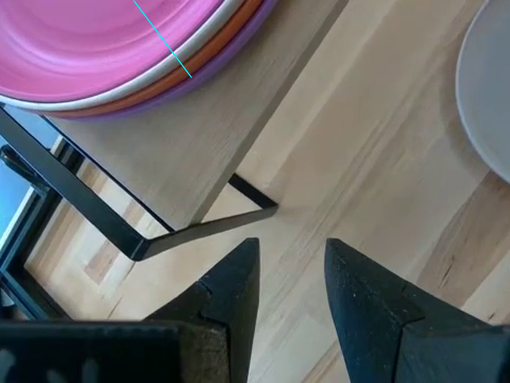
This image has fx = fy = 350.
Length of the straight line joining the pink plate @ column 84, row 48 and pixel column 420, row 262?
about 25.8 centimetres
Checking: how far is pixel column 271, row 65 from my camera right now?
about 15.1 centimetres
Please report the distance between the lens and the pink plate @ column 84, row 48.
about 14.2 centimetres
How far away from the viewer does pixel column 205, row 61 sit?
about 12.6 centimetres
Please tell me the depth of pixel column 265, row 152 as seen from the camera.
about 30.6 centimetres
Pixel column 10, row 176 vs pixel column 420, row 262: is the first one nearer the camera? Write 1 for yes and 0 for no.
0
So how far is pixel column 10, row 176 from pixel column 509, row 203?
about 49.1 centimetres
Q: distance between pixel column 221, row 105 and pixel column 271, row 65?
about 2.9 centimetres
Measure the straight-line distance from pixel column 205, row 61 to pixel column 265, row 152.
about 18.2 centimetres
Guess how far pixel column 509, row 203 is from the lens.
about 24.3 centimetres
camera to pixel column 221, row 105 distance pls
about 15.8 centimetres
